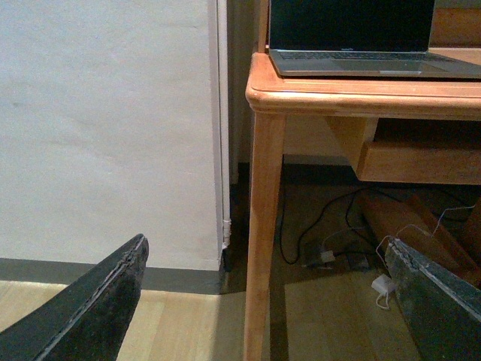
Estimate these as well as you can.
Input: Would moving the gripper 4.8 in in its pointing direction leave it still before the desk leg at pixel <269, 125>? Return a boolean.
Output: True
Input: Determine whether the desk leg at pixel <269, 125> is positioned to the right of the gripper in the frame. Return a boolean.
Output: True
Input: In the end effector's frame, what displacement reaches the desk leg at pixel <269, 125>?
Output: Right 1.1 in; down 2.0 in; forward 10.7 in
